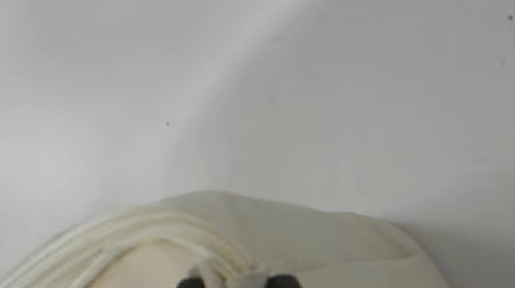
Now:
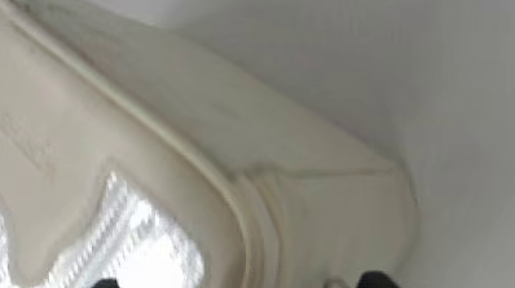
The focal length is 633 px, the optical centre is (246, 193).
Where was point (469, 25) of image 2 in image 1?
out of view
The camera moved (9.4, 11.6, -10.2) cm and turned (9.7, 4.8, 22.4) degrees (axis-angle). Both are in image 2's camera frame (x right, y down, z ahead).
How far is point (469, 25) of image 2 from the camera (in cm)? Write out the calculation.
Match in image 1: out of view, so can't triangulate
Depth by eye ≈ 24.1 cm
